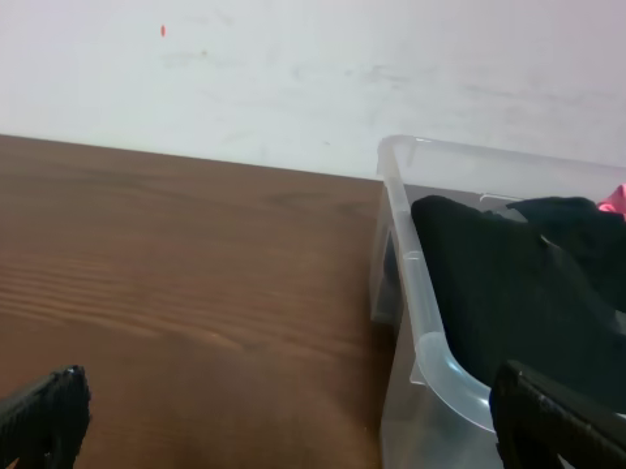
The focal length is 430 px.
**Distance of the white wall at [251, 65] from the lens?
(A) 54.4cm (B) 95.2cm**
(A) 54.4cm

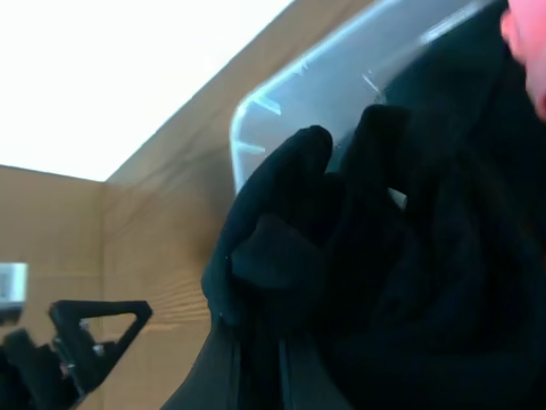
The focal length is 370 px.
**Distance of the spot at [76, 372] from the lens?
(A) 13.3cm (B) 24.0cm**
(B) 24.0cm

